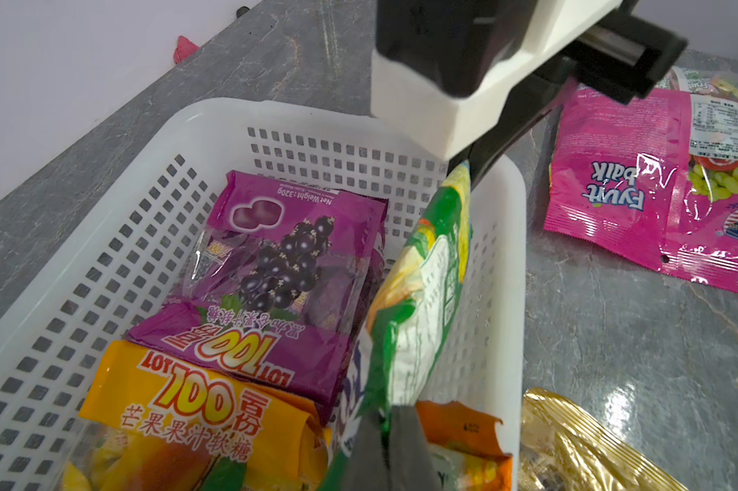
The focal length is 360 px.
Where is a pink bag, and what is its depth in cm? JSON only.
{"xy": [672, 188], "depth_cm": 32.6}
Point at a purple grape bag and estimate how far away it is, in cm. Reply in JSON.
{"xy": [258, 316], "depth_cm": 22.4}
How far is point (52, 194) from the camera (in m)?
0.374
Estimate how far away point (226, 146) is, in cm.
29.2
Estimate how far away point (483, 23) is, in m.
0.073
